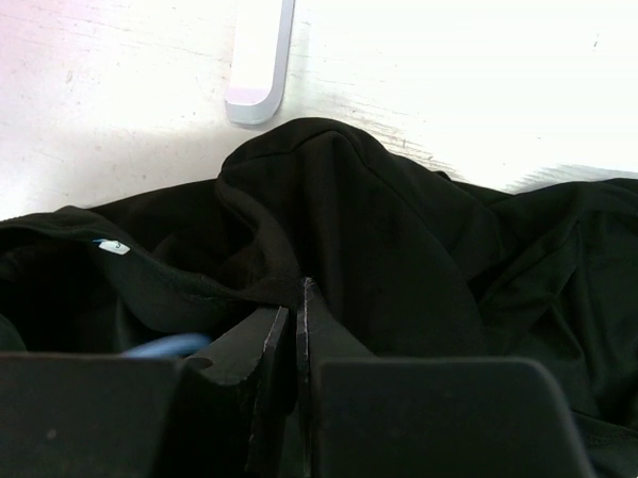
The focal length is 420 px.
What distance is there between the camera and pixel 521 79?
0.831 ft

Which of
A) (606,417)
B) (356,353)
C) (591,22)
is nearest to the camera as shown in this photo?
(356,353)

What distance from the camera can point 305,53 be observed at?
10.61 inches

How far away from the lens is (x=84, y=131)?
0.299 meters

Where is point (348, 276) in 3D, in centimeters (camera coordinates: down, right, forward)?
(2.0, 1.6, 21.9)

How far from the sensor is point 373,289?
0.221 m

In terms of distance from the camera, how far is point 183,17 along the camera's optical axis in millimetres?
277

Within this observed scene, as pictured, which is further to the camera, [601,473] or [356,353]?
[601,473]

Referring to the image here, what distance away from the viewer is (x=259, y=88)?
0.836 feet

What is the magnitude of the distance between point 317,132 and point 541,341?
190 millimetres

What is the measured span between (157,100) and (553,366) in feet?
1.040

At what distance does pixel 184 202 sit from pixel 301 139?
9.6cm

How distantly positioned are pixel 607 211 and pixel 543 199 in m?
0.037

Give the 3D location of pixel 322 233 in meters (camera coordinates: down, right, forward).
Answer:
(-0.003, 0.002, 0.209)

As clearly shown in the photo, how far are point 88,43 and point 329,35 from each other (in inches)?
6.70

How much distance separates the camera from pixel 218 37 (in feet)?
0.905

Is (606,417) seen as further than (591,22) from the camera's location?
Yes

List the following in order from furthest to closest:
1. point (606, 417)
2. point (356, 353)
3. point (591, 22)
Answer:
point (606, 417), point (591, 22), point (356, 353)

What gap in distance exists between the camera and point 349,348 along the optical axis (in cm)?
8.3

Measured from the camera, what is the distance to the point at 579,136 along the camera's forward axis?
0.253m

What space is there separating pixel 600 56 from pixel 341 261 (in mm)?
198

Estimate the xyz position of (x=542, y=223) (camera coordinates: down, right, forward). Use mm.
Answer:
(-10, 138, 257)

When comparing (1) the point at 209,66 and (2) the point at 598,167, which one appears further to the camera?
(1) the point at 209,66
